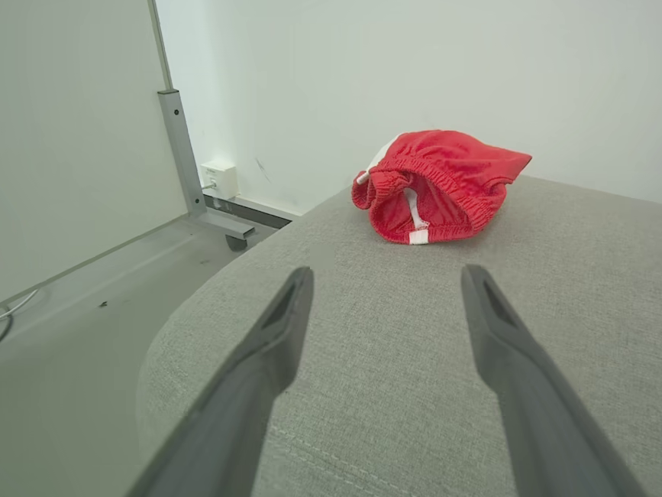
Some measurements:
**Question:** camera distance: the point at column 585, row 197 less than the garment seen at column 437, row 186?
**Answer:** No.

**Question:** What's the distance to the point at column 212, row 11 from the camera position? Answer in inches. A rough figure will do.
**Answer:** 35

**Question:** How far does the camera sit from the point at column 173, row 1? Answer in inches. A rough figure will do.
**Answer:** 34

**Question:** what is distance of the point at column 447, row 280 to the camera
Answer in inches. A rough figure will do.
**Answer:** 12

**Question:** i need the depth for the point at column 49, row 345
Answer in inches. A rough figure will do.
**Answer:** 29

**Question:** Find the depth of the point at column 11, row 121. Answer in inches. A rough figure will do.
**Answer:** 26

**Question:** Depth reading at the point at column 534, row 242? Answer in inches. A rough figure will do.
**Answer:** 13

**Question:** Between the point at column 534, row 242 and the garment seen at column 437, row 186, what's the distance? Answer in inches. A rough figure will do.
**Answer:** 4

